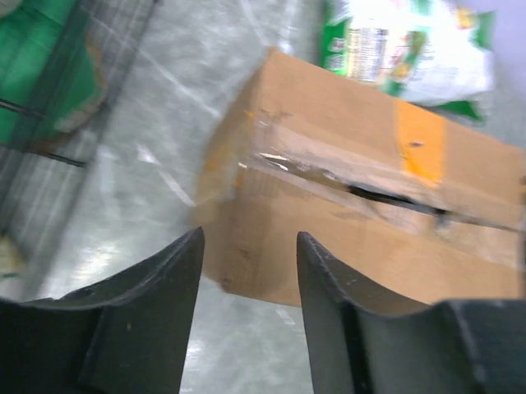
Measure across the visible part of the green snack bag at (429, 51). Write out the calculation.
True size ≈ 23.1 cm
Edge pixels: (324, 25), (491, 67)
Apparent size = √((491 − 324)² + (67 − 25)²) = 172 px
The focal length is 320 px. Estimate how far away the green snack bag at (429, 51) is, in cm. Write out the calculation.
Depth = focal length × true size / apparent size = 320 × 23.1 / 172 = 43.0 cm
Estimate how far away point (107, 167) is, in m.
0.327
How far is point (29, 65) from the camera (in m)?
0.201
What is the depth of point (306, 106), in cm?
20.9
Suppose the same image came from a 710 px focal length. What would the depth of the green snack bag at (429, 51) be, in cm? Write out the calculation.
Depth = focal length × true size / apparent size = 710 × 23.1 / 172 = 95.4 cm
